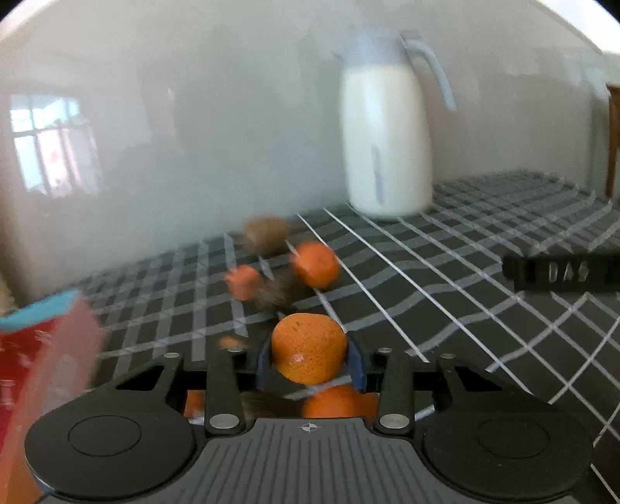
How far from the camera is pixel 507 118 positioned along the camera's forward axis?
49.4cm

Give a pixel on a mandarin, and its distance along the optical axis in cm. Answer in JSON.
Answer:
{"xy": [309, 347], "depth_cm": 12.1}

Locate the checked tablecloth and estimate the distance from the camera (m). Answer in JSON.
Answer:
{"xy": [446, 295], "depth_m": 0.231}

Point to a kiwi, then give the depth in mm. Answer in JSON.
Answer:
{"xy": [266, 235], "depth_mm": 329}

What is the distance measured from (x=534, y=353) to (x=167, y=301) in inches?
13.77

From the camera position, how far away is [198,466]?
0.144 feet

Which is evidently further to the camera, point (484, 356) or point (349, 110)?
point (349, 110)

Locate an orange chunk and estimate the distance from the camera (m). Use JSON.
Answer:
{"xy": [243, 280], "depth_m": 0.270}

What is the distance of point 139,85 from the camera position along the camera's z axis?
1.047ft

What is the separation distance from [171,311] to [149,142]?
0.273m

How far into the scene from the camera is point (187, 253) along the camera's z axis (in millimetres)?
398

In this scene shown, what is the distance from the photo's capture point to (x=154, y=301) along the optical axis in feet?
0.978

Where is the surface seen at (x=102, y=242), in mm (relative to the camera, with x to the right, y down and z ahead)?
(-356, -45, 403)

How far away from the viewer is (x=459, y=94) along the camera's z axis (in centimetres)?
44.8

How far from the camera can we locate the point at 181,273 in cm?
34.9

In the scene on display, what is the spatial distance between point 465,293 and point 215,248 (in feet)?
1.051

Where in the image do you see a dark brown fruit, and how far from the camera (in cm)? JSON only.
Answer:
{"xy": [277, 294], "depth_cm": 23.6}

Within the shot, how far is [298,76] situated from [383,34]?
156mm

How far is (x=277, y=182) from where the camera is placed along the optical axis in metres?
0.447

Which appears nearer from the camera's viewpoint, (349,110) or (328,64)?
(349,110)

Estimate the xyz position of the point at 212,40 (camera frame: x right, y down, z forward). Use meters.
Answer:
(-0.149, -0.344, 0.320)

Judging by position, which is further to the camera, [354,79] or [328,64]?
[328,64]
